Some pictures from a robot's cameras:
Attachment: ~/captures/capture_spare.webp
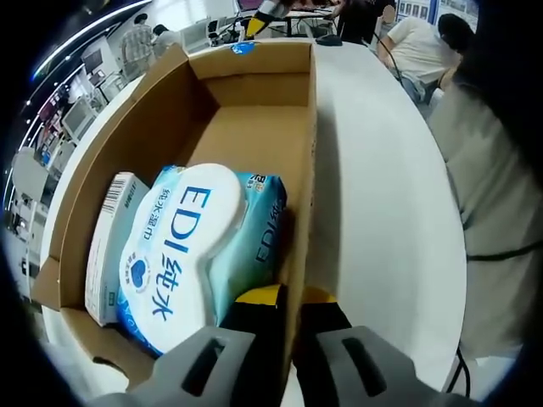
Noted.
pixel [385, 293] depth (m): 0.112
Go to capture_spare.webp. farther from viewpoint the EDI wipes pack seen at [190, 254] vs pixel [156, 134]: pixel [156, 134]
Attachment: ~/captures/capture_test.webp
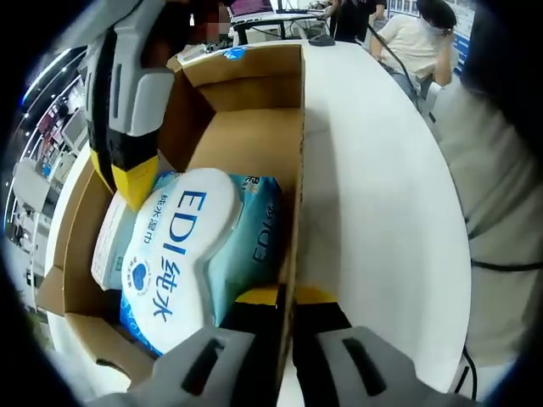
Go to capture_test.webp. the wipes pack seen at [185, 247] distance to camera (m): 0.078
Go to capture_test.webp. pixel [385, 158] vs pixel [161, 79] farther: pixel [385, 158]
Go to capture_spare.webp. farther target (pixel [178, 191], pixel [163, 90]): pixel [163, 90]
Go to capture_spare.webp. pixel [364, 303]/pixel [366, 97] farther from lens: pixel [366, 97]
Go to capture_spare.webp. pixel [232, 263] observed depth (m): 0.080
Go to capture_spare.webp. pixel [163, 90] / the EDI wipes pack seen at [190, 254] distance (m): 0.174
